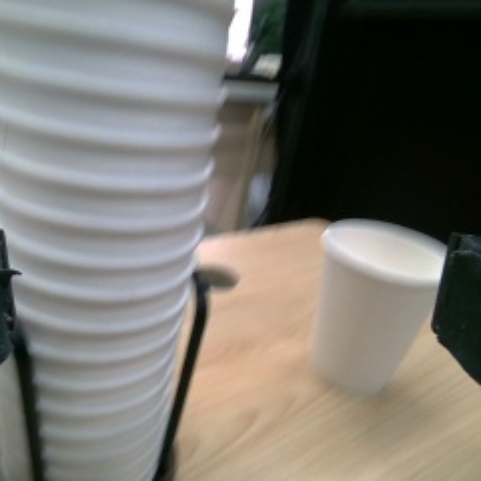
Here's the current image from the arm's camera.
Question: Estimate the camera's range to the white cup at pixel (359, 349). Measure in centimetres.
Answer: approximately 30.5 cm

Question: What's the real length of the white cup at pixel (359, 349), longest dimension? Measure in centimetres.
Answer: approximately 12.9 cm

